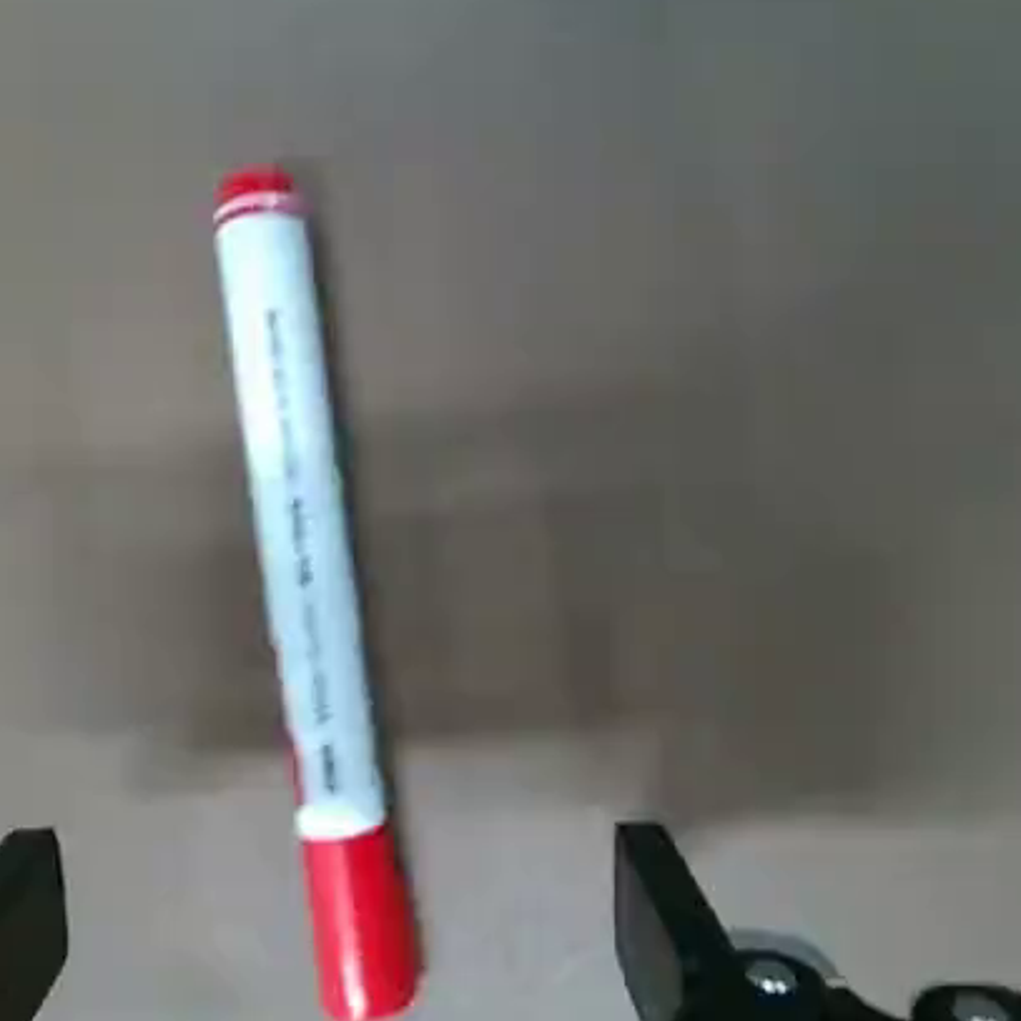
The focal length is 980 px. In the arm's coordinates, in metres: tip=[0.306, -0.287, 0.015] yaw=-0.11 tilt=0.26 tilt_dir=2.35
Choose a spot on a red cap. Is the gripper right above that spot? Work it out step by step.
Red cap: at (357, 929)
Spot straight below the gripper: (346, 866)
Gap right in the picture ≈ 0.002 m
Gap up in the picture ≈ -0.010 m
Picture right, in the arm's axes = (cos(yaw), sin(yaw)) = (cos(-0.11), sin(-0.11)) = (0.994, -0.110)
Picture up, in the arm's axes = (-sin(yaw), cos(yaw)) = (0.110, 0.994)
Move = gap right × picture right + gap up × picture up = 0.002 × (0.994, -0.110) + (-0.010) × (0.110, 0.994) = (0.001, -0.010) m
Goal = tip + move = (0.306, -0.287) + (0.001, -0.010) = (0.307, -0.297) m
Distance to move = √(0.001² + (-0.010)²) = 0.010 m
Lined up (within 0.02 m)? 0.010 < 0.02, so yes
